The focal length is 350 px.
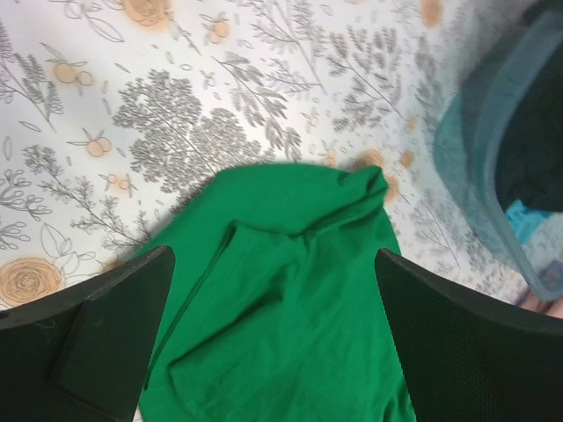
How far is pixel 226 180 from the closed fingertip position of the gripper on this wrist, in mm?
137

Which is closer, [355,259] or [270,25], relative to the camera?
[270,25]

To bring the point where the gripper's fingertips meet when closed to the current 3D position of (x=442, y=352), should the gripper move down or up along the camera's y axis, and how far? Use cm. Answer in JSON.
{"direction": "down", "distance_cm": 1.8}

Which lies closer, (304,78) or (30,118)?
(30,118)

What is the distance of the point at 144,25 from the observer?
0.722ft

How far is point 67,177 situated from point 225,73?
0.431ft

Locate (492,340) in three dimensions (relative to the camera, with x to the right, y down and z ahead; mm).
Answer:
(44, 26, 69)

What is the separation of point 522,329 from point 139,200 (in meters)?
0.240

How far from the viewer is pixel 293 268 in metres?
0.327

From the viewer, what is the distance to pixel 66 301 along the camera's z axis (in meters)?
0.087

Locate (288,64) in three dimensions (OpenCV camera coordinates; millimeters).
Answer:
(12, -120, 275)

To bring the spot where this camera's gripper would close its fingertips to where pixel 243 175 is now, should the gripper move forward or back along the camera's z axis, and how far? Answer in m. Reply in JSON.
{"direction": "forward", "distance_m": 0.130}

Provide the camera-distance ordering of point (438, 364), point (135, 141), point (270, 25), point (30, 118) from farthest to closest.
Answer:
point (270, 25), point (135, 141), point (30, 118), point (438, 364)

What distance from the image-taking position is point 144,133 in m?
0.240

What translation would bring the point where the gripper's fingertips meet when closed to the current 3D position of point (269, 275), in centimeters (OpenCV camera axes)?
(-0.3, 3.9, 17.0)

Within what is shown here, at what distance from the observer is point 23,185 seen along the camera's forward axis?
216 millimetres

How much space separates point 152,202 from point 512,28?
0.436m

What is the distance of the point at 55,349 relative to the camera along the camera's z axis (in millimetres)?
73

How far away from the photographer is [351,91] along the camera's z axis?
1.025 ft

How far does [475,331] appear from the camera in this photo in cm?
7.5

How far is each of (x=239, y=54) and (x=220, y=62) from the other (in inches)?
0.65

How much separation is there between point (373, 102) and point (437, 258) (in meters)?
0.248

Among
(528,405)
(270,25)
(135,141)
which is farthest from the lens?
(270,25)

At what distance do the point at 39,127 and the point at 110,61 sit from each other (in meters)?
0.061

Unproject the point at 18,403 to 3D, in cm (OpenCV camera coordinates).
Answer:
(-5.0, 3.7, 6.6)

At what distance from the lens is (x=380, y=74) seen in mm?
321

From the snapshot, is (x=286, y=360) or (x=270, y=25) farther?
(x=286, y=360)
